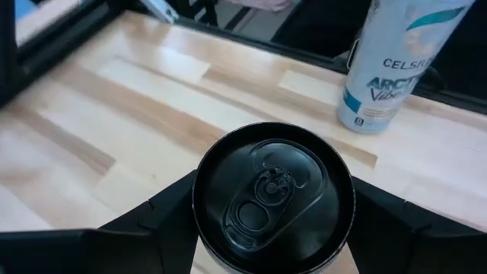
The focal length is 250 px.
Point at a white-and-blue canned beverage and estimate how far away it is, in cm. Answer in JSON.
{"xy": [409, 26], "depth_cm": 16.0}
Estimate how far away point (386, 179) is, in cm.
25.8
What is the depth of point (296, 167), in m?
0.10
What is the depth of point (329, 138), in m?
0.29
